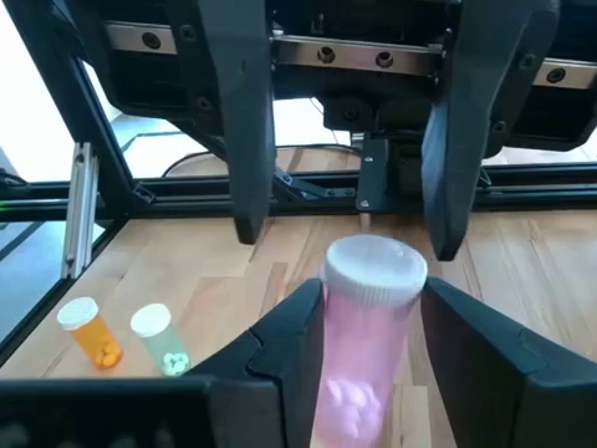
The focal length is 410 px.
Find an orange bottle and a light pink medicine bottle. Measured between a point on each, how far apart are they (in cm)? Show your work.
Orange bottle: at (80, 319), depth ≈ 30.3 cm
Light pink medicine bottle: at (373, 266), depth ≈ 10.2 cm
Difference across the image ≈ 21.5 cm
Depth difference = 30.3 − 10.2 = 20.1 cm
Total distance = √(difference across the image² + depth difference²) = √(21.5² + 20.1²) = 29.4 cm
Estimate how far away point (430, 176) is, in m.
0.13
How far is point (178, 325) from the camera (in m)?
0.37
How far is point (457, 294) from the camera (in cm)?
9.3
